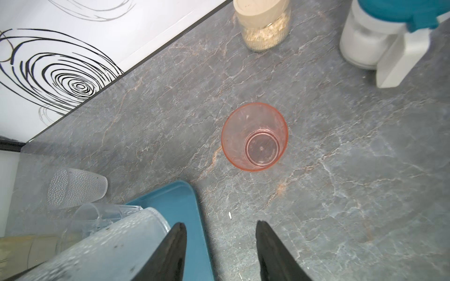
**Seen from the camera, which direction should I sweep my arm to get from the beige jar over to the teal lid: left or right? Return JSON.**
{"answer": "right"}

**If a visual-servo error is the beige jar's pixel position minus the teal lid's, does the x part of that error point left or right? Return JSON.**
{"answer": "left"}

